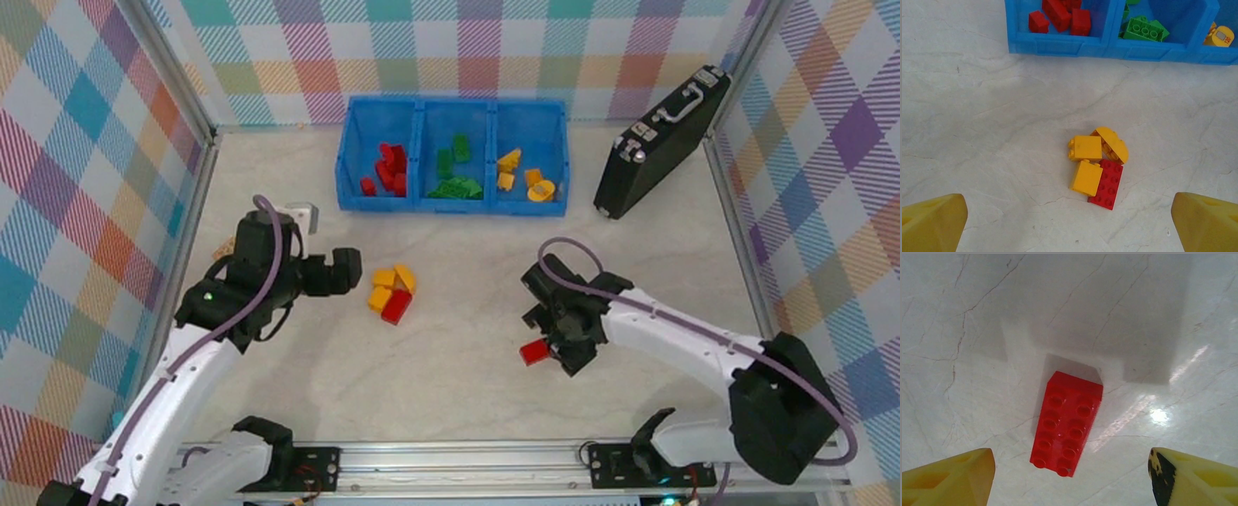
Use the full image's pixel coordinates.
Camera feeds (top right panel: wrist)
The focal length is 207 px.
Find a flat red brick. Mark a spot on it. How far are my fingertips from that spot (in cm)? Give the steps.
Where the fingertips would meet: pixel (1068, 204), depth: about 9.3 cm
Flat red brick: pixel (1106, 185), depth: about 28.3 cm
Ahead = object depth - fingertip depth = 28.3 - 9.3 = 19.0 cm
Right of the fingertips: about 5.4 cm
Down from the fingertips: about 4.5 cm
Straight-line distance = sqrt(ahead^2 + right^2 + down^2) = sqrt(19.0^2 + 5.4^2 + 4.5^2) = 20.3 cm
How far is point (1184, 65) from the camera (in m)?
0.409
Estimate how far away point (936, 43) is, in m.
0.331
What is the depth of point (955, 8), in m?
0.360
